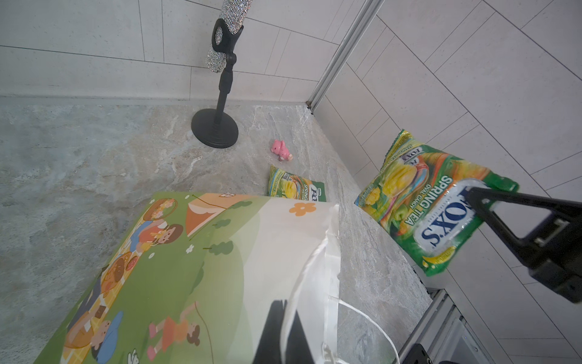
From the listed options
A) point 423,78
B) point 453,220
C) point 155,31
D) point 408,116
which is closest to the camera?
point 453,220

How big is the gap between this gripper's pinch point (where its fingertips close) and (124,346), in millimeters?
144

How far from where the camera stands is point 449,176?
0.271m

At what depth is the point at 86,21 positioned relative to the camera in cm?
34.7

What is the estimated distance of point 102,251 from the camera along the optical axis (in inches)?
12.24

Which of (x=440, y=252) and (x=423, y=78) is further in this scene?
(x=423, y=78)

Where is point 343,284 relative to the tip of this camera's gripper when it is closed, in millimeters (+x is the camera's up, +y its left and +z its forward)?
(-143, -144, 371)

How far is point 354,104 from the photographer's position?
68.1cm

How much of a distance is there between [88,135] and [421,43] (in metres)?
0.770

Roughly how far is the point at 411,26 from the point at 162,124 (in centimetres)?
65.8

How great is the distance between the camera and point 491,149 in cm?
45.5

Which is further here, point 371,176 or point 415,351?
point 371,176

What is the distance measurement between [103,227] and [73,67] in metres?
0.301

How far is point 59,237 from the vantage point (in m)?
0.298

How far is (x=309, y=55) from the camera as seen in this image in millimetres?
626

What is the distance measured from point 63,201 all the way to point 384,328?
65.3 centimetres

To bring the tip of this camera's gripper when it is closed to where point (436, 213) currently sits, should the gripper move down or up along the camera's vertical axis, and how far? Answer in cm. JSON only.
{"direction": "up", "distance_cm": 2.6}

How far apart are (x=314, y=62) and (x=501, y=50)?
0.439m

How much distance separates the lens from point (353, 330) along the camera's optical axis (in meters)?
0.421

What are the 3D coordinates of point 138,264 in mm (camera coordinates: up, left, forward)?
(-66, 141, 201)

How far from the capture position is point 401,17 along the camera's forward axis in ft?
1.744

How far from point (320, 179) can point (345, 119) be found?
0.260 metres

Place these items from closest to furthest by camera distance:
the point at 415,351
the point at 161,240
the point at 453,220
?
the point at 161,240 < the point at 453,220 < the point at 415,351

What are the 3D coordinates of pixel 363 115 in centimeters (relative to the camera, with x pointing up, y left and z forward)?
(23.8, -26.9, 66.6)

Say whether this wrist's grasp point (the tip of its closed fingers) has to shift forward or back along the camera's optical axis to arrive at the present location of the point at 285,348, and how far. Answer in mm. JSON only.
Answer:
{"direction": "back", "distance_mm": 28}

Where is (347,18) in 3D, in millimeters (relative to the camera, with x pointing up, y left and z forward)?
(473, -192, 586)

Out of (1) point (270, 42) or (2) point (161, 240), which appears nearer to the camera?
(2) point (161, 240)
